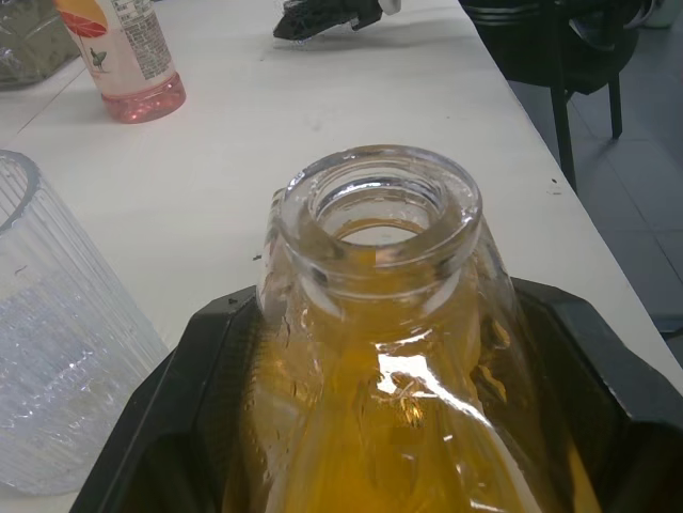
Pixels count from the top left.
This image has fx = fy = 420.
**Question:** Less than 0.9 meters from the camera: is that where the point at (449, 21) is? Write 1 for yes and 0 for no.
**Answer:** 1

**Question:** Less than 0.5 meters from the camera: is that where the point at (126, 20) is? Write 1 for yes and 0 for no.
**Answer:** 1

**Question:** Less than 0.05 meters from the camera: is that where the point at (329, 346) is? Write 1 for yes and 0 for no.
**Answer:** 0

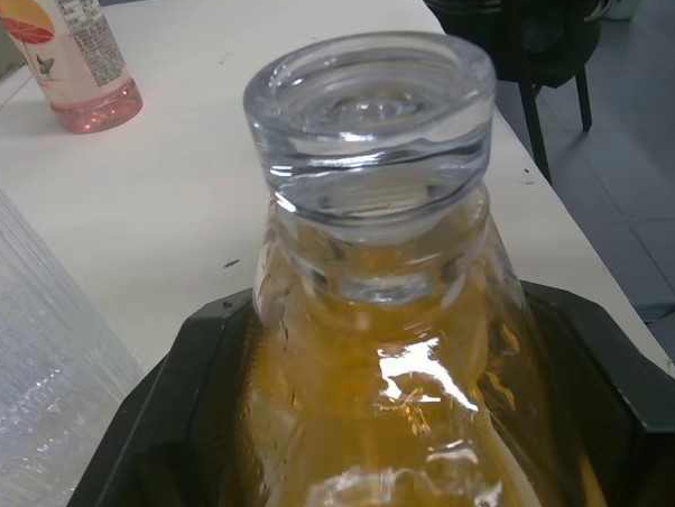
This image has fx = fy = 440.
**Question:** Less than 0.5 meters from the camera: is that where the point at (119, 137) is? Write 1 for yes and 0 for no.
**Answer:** 1

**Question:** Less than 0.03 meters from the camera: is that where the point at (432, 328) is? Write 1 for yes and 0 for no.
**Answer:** 0

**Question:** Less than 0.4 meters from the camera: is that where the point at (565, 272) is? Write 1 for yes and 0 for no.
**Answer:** 1

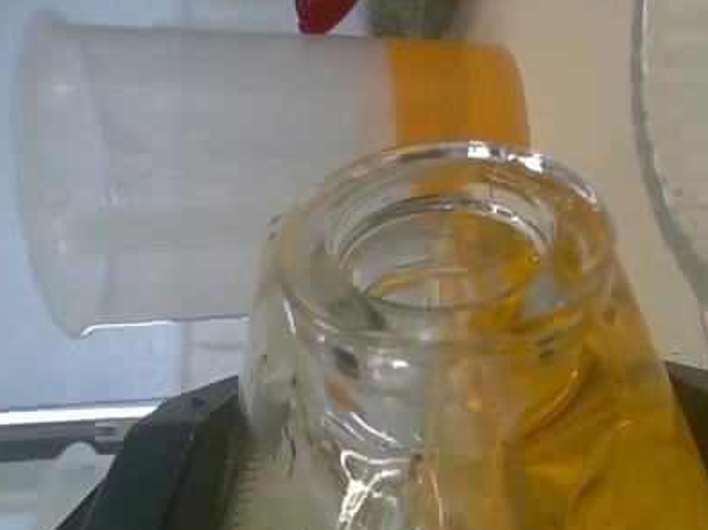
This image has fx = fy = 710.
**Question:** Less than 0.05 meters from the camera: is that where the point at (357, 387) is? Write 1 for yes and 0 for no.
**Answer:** 0

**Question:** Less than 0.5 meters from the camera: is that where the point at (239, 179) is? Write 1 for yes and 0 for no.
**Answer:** 1

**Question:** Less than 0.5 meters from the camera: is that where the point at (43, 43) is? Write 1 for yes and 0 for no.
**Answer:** 1

